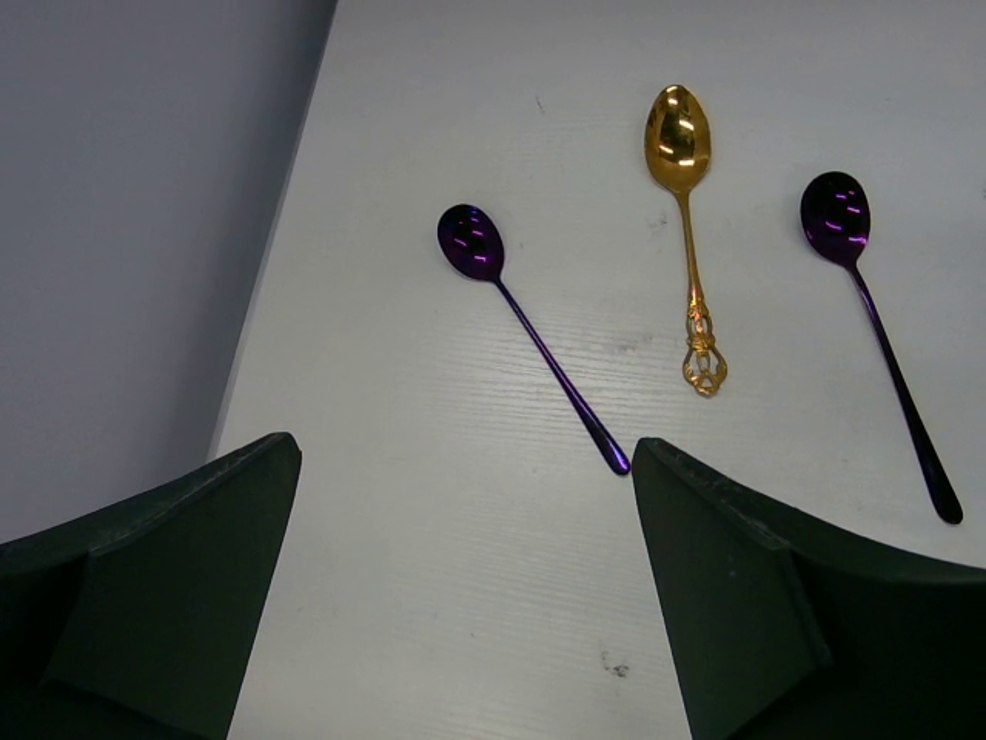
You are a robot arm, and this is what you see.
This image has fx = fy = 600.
Input: Is a left pan the correct fix for the gold spoon @ <675, 139> being off-centre?
Output: No
Input: Spin the picture a full turn in its own plane. Which side of the dark purple spoon @ <470, 239> is the gold spoon @ <675, 139> on then, left or right?
Output: Right
